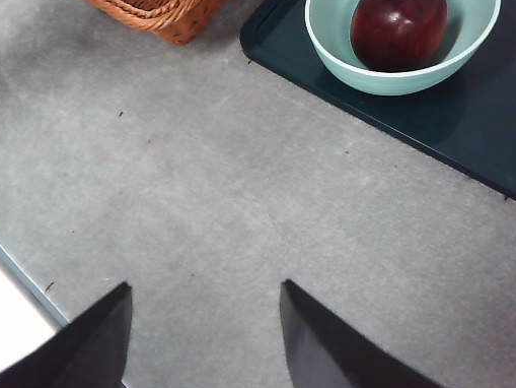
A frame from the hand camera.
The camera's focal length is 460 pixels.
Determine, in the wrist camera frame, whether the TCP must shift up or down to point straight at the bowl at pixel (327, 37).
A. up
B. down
A
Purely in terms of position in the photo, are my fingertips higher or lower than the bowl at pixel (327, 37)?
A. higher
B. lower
B
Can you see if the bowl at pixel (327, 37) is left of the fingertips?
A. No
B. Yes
A
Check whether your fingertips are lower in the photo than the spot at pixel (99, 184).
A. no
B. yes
B
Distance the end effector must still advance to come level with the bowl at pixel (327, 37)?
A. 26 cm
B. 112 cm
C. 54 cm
A
